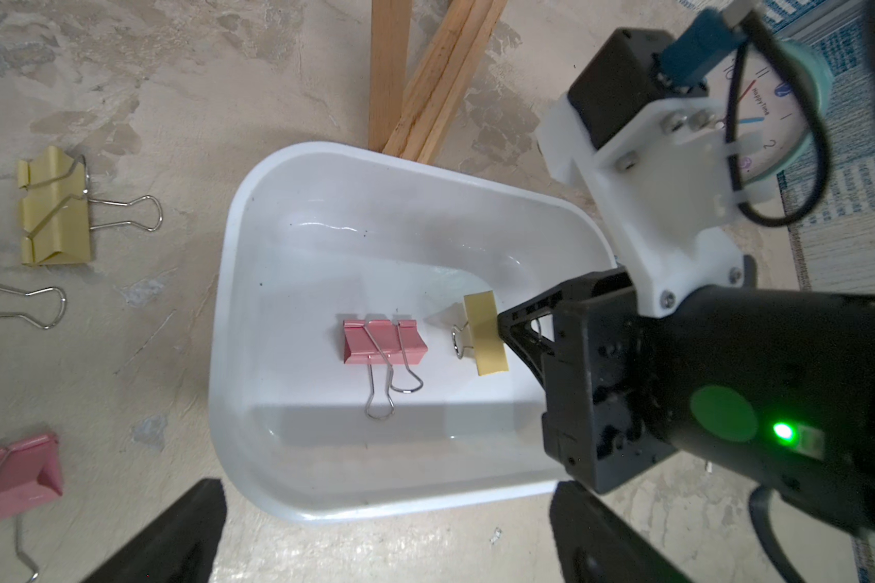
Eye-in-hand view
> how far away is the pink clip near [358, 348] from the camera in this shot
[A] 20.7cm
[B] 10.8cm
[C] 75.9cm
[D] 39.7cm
[A] 20.7cm
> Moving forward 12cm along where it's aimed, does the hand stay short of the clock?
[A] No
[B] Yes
[B] Yes
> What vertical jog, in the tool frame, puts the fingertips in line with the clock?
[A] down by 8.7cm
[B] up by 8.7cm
[B] up by 8.7cm
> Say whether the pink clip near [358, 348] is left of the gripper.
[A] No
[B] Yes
[B] Yes
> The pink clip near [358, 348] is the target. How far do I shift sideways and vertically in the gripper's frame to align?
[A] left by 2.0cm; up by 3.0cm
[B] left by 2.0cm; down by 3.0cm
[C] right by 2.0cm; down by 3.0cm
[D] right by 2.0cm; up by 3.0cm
[B] left by 2.0cm; down by 3.0cm
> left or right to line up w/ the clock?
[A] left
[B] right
[B] right
